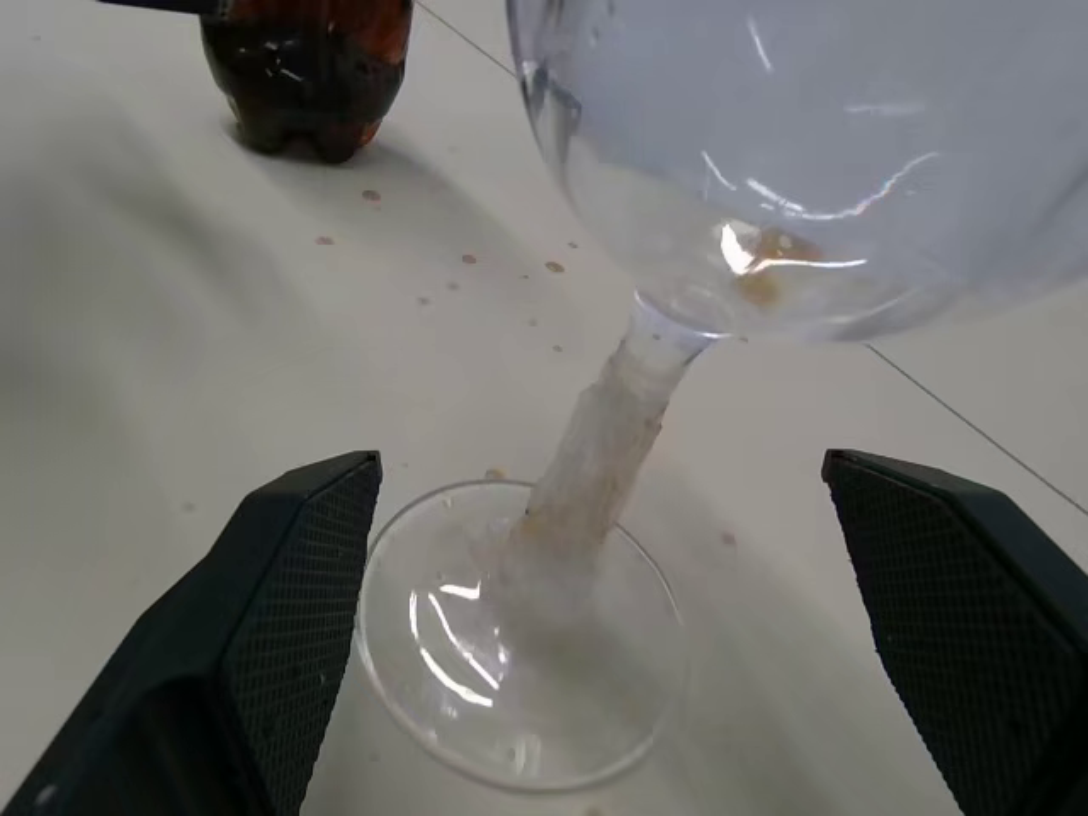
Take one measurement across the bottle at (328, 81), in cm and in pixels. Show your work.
True size ≈ 6.5 cm
Edge pixels: (216, 81), (400, 81)
Apparent size = 400 - 216 = 184 px
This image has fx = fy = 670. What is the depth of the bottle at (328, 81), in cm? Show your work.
Depth = focal length × true size / apparent size = 670 × 6.5 / 184 = 23.7 cm
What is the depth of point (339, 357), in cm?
17.4
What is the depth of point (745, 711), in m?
0.131
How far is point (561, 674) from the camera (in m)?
0.129
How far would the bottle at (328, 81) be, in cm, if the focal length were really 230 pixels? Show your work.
Depth = focal length × true size / apparent size = 230 × 6.5 / 184 = 8.1 cm
